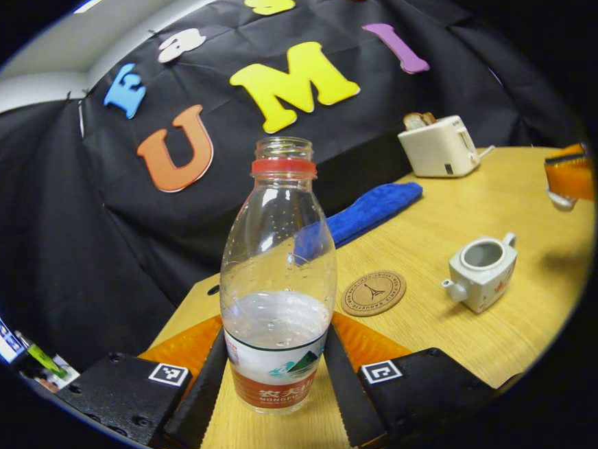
What is the distance between the camera and pixel (x=422, y=247)? Give it in cm. Answer: Roughly 30.8 cm.
Compute the depth of pixel (x=361, y=242) in camera coordinates. Give it in cm. Answer: Roughly 42.7 cm.
Report the depth value at pixel (x=186, y=74). Give it in cm. Answer: Roughly 53.3 cm.
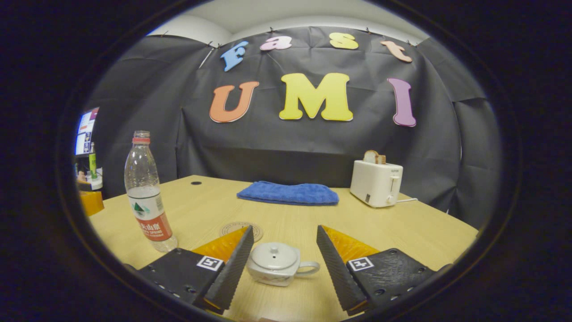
What is the distance between the camera and pixel (x=301, y=237)? Give it in cm. Answer: Roughly 26.8 cm.
Compute the depth of pixel (x=360, y=153) in camera coordinates. Give it in cm. Answer: Roughly 59.5 cm.
Report the depth value at pixel (x=370, y=146). Give it in cm. Answer: Roughly 57.8 cm.
